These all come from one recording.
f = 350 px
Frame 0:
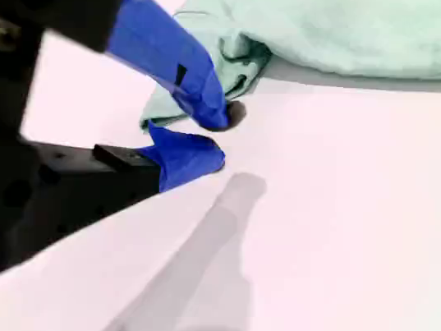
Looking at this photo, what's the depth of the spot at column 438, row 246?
0.097 m.
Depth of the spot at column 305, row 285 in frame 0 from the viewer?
0.111 m.
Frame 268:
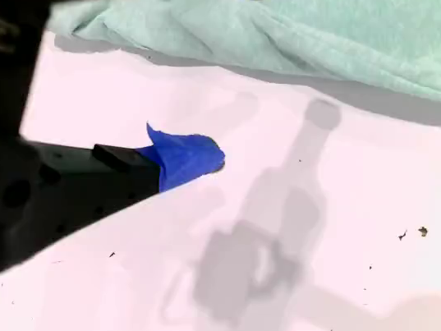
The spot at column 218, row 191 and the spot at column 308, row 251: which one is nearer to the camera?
The spot at column 308, row 251.
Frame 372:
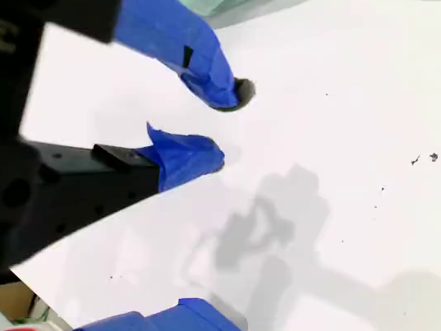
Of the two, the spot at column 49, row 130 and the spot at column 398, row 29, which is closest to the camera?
The spot at column 398, row 29.
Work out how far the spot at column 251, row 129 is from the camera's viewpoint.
0.207 m.
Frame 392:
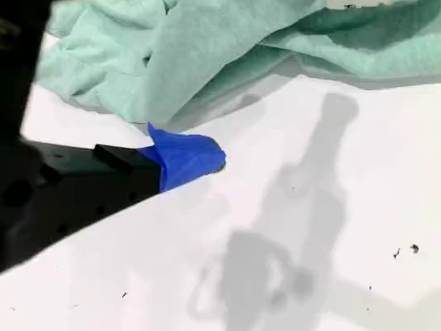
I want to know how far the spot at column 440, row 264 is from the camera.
0.123 m.
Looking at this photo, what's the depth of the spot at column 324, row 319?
0.144 m.
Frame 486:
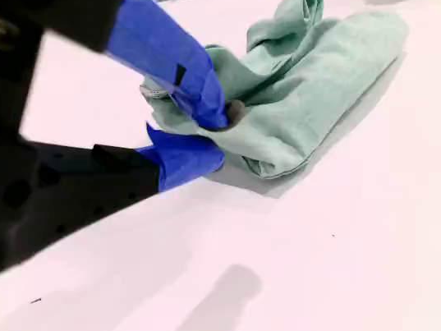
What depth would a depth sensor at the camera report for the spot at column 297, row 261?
0.159 m.
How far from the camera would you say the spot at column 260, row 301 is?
0.149 m.
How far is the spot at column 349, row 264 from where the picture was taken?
0.147 m.
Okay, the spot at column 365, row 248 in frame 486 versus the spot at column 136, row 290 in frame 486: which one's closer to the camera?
The spot at column 365, row 248 in frame 486.
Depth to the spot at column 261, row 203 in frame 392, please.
0.171 m.
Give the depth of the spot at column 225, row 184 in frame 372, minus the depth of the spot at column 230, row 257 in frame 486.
0.036 m.
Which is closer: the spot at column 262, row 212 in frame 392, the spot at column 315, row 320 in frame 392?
The spot at column 315, row 320 in frame 392.
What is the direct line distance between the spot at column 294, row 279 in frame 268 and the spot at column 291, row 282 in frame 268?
0.003 m.
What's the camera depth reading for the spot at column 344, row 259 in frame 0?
0.109 m.
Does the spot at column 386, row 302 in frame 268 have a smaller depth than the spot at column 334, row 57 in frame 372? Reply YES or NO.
YES.
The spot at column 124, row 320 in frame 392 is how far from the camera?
0.217 m.
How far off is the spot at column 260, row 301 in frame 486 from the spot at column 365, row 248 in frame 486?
0.052 m.
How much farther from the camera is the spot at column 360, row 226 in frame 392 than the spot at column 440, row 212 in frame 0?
0.039 m.
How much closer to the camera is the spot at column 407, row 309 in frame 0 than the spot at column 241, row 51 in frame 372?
0.124 m.
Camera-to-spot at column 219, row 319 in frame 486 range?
0.150 m.
